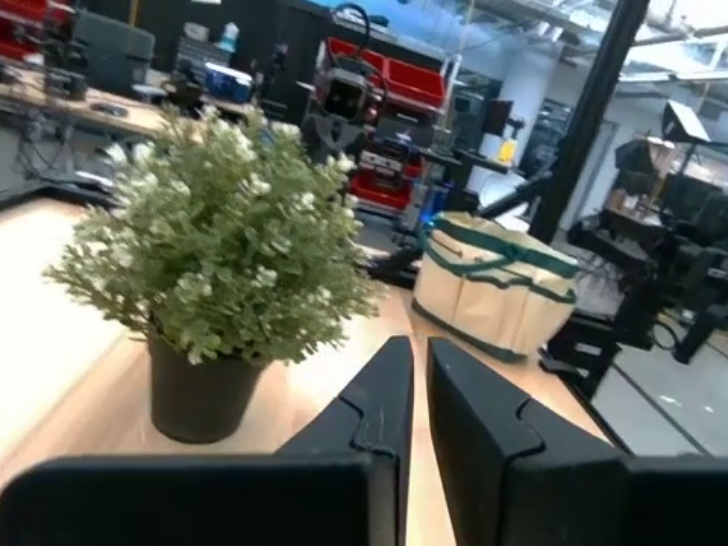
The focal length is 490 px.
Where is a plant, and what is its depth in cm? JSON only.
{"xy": [213, 264], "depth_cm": 24.1}
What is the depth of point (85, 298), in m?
0.257
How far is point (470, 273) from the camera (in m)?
0.617
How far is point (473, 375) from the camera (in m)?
0.083
